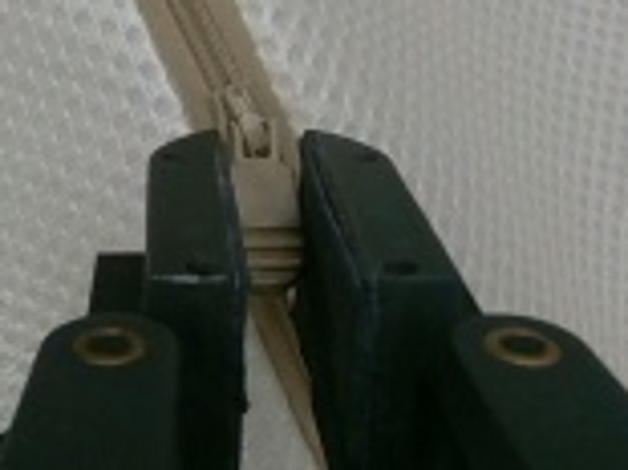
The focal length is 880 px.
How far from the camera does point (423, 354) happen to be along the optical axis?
0.08m

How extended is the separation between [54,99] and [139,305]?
1.58 inches

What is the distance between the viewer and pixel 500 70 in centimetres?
16.9

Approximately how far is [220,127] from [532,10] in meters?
0.10

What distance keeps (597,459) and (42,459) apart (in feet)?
0.12

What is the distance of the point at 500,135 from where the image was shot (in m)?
0.17

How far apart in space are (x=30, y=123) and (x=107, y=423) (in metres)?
0.06

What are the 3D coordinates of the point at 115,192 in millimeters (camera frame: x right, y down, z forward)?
(-24, -5, 104)

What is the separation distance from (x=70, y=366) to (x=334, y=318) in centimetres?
2.6

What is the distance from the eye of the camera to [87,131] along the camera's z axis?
0.342 ft

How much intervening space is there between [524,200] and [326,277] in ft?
0.28

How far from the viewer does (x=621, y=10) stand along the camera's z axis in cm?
18.1

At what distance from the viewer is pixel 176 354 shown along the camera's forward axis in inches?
2.70

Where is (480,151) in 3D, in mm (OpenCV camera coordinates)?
(28, -15, 160)

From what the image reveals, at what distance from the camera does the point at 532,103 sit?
17.0 centimetres

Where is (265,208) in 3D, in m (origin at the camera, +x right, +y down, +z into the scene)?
(-0.006, -0.003, 0.095)

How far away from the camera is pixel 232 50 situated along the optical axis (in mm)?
101

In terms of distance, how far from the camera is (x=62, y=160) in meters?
0.11

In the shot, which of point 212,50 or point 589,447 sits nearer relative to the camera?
point 589,447

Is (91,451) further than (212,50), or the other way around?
(212,50)
